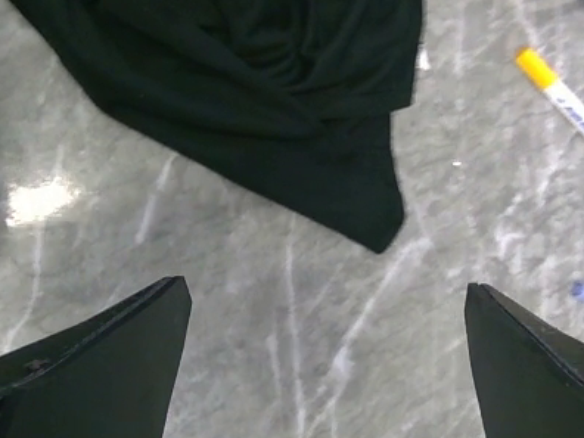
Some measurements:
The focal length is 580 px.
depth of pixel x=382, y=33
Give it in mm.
Around 300 millimetres
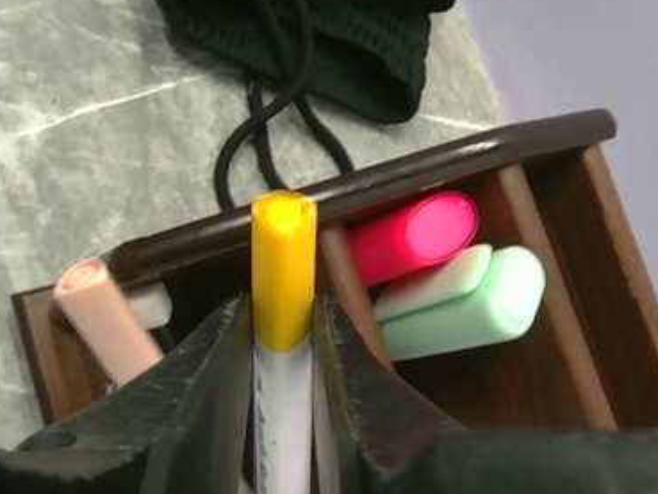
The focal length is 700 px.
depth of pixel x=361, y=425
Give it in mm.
Around 83 millimetres
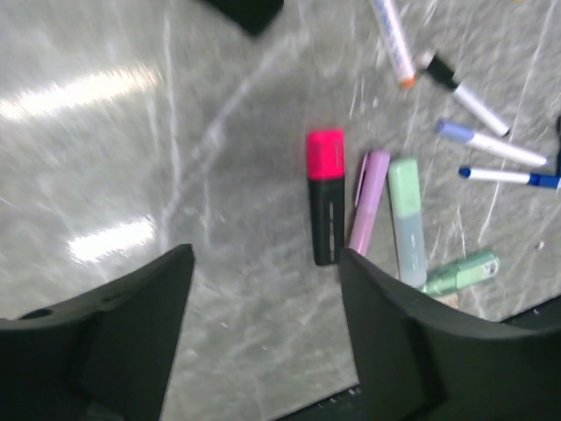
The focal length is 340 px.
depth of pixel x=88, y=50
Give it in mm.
Around 200 millimetres
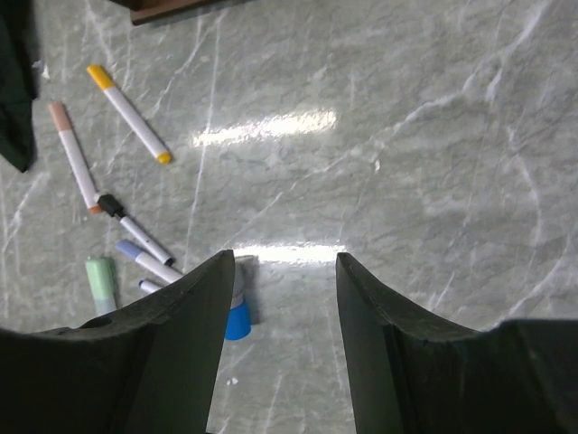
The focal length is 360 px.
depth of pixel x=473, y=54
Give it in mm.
Around 236 millimetres
